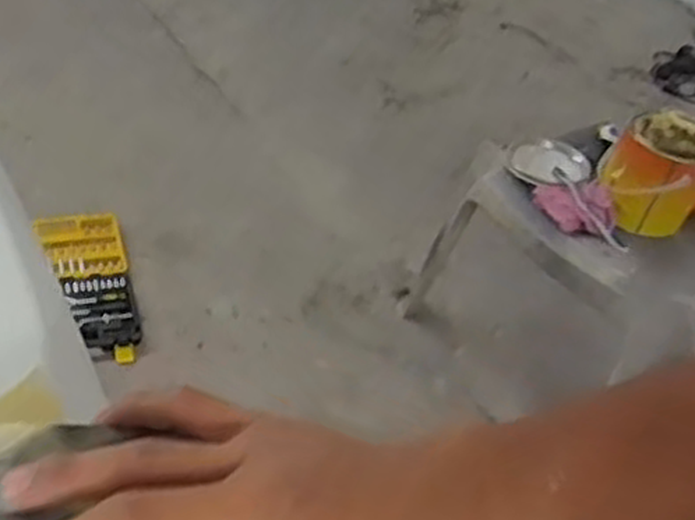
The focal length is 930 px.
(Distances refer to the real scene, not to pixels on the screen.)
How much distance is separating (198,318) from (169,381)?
7.03 inches

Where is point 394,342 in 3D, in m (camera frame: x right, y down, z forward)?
(0.096, 0.180, 2.092)

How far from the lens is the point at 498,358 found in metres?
1.989

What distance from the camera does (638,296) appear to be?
5.413ft

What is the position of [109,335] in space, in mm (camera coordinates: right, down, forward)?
(-499, 159, 1903)

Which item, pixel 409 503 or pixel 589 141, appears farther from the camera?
pixel 589 141

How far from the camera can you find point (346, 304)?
2.192 metres

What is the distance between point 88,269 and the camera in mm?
2012

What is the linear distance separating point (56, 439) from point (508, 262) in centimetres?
197.5

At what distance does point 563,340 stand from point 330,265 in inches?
20.82

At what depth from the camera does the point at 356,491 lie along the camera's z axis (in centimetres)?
32.4

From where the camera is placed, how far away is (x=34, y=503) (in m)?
0.300

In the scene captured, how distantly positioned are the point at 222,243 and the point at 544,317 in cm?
75.3

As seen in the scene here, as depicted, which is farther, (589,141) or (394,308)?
(394,308)

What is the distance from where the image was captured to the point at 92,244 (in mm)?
2088

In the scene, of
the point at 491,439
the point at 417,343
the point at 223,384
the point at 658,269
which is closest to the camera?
the point at 491,439

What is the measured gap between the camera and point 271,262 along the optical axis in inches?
86.48

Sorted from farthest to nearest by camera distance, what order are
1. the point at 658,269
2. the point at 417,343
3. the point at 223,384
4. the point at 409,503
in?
1. the point at 417,343
2. the point at 223,384
3. the point at 658,269
4. the point at 409,503

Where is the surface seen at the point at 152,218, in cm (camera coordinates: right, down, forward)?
(-50.9, -11.0, 238.2)

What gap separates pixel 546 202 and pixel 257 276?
735 millimetres

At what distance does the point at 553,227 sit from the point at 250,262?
744mm

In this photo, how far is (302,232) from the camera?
7.195ft

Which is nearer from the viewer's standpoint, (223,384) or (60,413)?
(60,413)
